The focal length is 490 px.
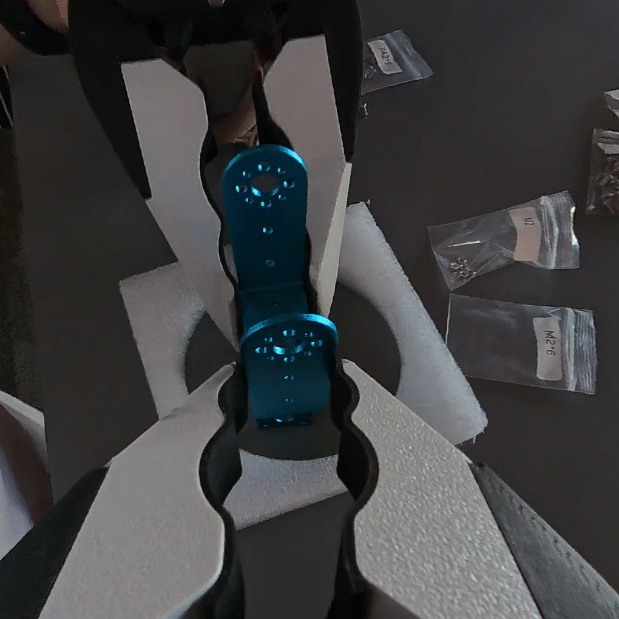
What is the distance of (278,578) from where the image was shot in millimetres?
160

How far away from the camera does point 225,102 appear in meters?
0.222

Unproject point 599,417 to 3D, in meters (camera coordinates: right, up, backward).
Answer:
(0.117, -0.047, -0.196)

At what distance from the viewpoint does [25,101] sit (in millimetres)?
296

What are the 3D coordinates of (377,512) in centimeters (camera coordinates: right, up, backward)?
(1.1, -3.6, -7.8)

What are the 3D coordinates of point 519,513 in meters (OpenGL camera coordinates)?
(0.036, -0.036, -0.079)

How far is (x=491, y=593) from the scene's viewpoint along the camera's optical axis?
6.3 centimetres

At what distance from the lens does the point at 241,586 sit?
15.6cm

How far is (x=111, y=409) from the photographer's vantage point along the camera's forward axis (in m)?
0.196

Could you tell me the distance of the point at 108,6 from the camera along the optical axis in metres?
0.176

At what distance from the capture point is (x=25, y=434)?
8.45 inches

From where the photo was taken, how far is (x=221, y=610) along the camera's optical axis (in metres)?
0.064
